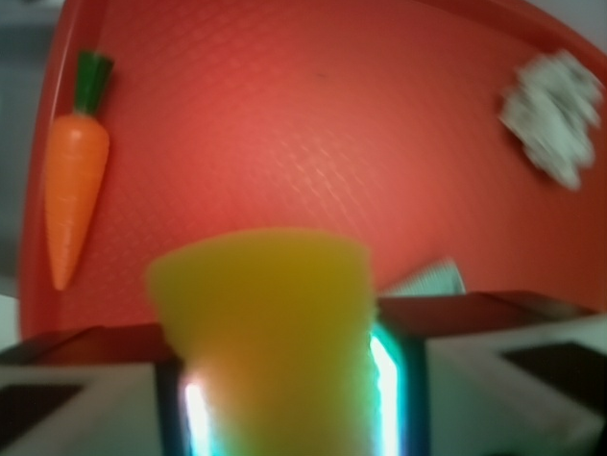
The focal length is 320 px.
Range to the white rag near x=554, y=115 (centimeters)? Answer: 17.6cm
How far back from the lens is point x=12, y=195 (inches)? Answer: 6.5in
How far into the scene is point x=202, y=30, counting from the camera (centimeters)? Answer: 16.5cm
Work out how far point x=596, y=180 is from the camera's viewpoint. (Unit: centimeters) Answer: 20.2cm
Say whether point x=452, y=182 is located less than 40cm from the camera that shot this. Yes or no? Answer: yes
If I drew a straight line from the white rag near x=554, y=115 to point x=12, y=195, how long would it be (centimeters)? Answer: 31.8cm
